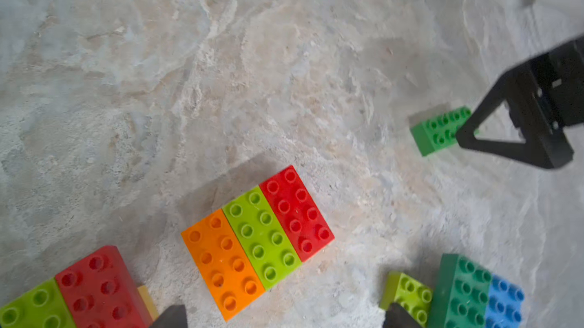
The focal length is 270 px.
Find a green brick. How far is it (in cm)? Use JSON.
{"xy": [36, 321], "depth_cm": 15.7}
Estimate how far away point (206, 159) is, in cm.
23.9
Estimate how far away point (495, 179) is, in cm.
28.9
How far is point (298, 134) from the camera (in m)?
0.26
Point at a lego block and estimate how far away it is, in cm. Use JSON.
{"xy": [267, 246], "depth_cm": 19.2}
